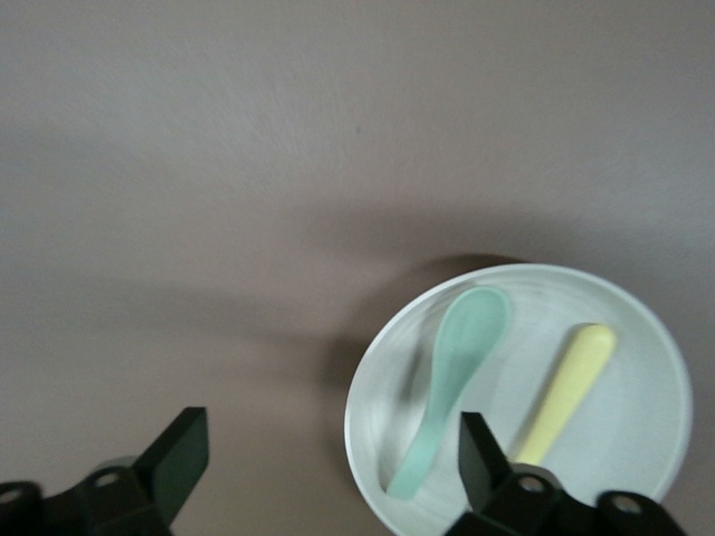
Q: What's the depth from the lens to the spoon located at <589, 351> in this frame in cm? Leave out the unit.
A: 25.6
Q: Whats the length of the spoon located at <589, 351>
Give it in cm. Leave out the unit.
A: 9.8
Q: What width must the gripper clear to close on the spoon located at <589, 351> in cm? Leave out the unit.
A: 2.0
